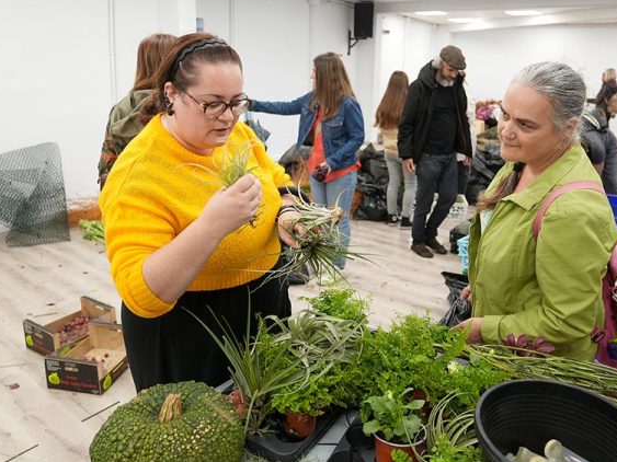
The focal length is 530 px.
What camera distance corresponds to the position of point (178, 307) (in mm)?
1400

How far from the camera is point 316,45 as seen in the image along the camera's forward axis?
947 centimetres

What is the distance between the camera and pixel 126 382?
9.31ft

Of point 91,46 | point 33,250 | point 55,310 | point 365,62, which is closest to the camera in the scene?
point 55,310

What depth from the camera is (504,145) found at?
143 cm

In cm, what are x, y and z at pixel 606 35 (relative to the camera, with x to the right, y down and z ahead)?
(749, -492, 1301)

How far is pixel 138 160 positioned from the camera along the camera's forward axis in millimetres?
1242

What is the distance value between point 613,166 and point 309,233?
3824 millimetres

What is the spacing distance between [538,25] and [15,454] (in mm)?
14519

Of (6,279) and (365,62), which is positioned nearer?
(6,279)

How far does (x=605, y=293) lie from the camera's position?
1.40 meters

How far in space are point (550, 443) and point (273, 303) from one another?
2.99 ft

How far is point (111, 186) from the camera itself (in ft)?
4.10

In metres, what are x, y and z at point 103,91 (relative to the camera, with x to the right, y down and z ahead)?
(-2.17, -1.48, 5.85)

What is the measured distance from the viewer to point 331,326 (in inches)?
43.6

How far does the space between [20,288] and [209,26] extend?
475 cm

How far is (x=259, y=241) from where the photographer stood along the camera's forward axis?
1.40 m

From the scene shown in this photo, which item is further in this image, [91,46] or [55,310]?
[91,46]

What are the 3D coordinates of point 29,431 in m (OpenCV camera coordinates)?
(-1.25, 0.90, 2.46)

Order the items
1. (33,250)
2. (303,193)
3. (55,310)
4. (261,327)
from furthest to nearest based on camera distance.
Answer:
(33,250) → (55,310) → (303,193) → (261,327)

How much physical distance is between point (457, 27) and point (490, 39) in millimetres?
1425

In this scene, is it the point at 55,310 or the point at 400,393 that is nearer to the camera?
the point at 400,393

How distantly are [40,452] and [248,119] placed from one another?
166 inches
